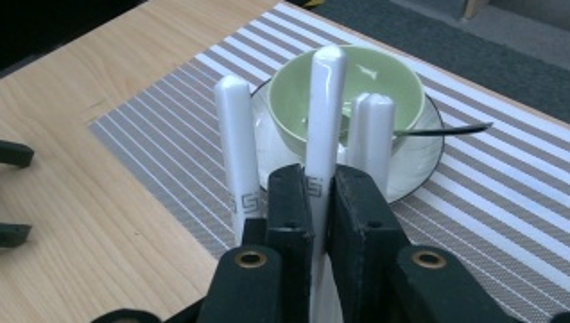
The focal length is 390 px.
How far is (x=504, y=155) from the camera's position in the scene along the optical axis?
34.1 centimetres

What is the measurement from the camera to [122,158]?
0.387 m

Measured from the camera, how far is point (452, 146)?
353 mm

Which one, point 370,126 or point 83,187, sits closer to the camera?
point 370,126

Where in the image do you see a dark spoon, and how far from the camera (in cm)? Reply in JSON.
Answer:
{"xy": [457, 131], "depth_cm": 22.2}

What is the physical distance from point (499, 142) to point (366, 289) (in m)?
0.327

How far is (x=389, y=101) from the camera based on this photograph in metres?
0.098

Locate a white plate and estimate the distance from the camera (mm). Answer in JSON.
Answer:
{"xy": [427, 160], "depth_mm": 316}

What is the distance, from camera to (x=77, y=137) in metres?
0.413

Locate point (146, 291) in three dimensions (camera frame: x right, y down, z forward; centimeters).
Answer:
(-10.7, 10.1, 29.6)

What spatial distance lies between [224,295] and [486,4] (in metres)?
1.709

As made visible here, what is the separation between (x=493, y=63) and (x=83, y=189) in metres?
1.288

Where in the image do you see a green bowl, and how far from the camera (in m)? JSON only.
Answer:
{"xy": [382, 83], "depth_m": 0.339}

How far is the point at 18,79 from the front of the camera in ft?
1.600

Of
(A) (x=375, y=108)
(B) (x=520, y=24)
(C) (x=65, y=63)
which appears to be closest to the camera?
(A) (x=375, y=108)

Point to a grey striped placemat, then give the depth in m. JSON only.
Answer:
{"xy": [172, 126], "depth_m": 0.409}

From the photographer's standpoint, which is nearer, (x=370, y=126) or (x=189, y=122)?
(x=370, y=126)

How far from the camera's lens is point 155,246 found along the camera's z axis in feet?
1.052

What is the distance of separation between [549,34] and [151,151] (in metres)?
1.441

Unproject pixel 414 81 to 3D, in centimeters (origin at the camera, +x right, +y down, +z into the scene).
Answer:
(10.3, -6.3, 30.9)

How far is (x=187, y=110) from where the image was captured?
0.421m
